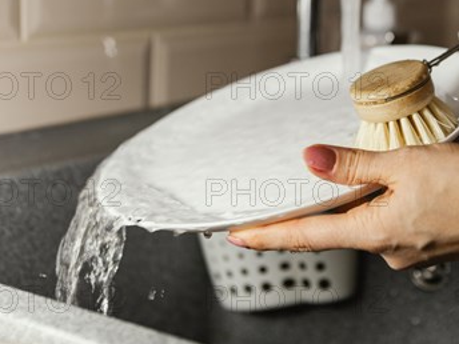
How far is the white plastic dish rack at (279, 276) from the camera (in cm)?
88.4
